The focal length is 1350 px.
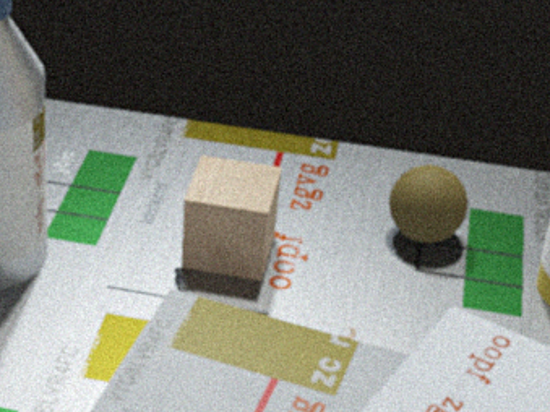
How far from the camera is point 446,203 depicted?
27.04 inches

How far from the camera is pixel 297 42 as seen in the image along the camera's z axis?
102.2 centimetres

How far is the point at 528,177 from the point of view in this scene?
771 mm

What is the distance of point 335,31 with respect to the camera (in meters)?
1.012

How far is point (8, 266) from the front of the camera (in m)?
0.646

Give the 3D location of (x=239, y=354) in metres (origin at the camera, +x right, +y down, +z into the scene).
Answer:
(-0.016, 0.065, 0.595)

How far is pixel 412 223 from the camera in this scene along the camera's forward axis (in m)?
0.691

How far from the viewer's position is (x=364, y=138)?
105.9 centimetres

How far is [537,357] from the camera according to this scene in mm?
386

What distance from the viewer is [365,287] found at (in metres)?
0.676

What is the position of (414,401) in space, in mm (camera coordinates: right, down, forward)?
(37, 52, 366)
